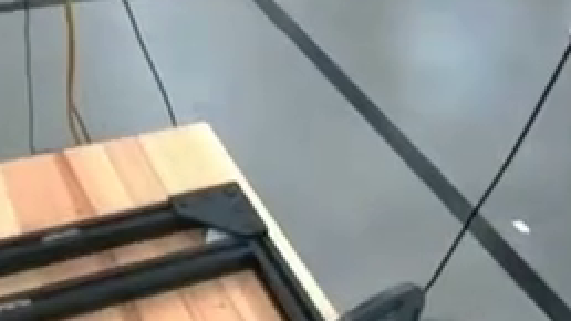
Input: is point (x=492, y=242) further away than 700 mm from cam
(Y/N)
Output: Y
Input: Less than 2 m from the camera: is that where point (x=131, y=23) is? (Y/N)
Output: N
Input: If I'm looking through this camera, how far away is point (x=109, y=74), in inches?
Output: 86.7 in
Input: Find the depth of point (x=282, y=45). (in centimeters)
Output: 247.1 cm
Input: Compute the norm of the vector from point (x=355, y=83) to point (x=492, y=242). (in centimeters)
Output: 73.3 cm
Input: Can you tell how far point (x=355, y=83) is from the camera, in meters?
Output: 2.344 m
